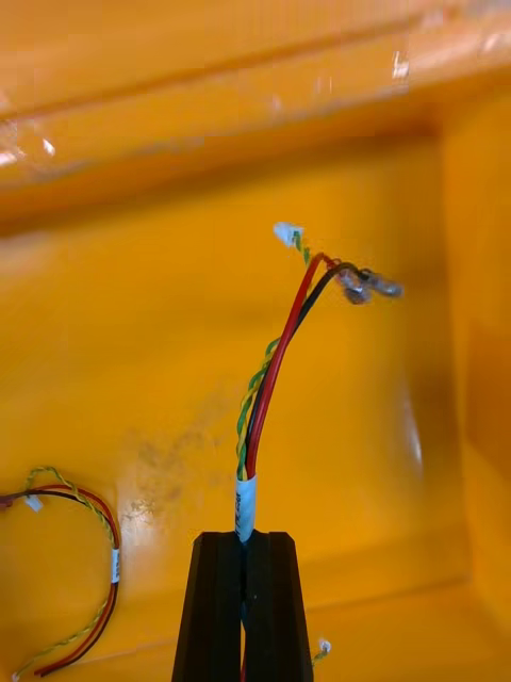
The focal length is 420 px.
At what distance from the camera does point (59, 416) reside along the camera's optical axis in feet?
0.700

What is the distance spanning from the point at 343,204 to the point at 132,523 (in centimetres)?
20.3

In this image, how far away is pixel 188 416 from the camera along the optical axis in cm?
21.9

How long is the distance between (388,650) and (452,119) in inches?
11.09

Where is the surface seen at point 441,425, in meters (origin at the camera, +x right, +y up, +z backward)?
(0.108, -0.047, -0.231)

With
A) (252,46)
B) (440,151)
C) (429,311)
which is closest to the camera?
(252,46)

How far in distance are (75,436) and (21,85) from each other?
160 millimetres

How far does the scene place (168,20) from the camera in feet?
0.369

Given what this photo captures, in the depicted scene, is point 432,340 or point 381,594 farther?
point 381,594

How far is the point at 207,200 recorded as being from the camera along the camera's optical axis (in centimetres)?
18.8

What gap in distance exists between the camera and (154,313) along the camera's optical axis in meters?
0.202

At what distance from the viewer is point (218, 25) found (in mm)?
114

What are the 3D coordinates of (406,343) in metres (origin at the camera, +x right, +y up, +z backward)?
(0.082, -0.002, -0.215)

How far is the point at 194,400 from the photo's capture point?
0.709ft

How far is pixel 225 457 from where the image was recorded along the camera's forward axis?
0.745ft

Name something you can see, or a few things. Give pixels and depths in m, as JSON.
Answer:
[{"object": "bin floor", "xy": [129, 320], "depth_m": 0.202}]

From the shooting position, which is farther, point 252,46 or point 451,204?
point 451,204

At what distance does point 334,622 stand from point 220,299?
0.215 metres
